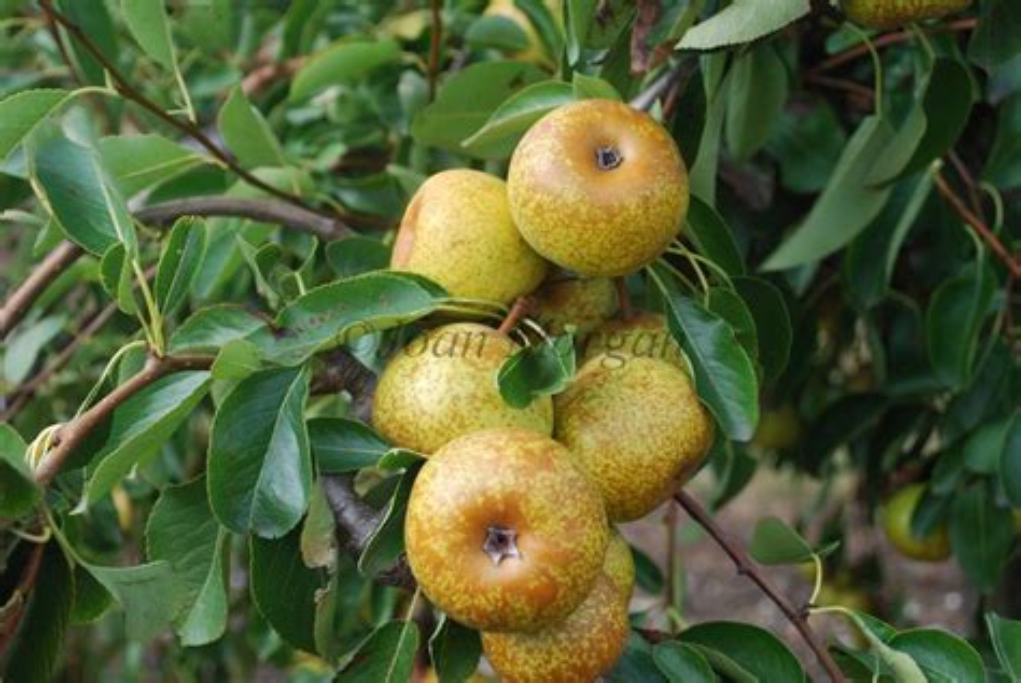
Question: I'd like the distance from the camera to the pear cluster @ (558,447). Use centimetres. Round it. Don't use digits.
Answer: sixty-five centimetres

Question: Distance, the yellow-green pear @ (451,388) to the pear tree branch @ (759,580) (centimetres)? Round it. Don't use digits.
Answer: thirteen centimetres

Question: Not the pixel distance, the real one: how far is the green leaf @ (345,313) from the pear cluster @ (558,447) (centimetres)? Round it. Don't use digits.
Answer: eight centimetres

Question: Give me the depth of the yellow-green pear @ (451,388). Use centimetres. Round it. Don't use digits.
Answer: sixty-seven centimetres

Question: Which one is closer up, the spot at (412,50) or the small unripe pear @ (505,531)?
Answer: the small unripe pear @ (505,531)

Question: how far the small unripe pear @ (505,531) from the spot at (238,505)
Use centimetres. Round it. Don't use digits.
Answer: nine centimetres

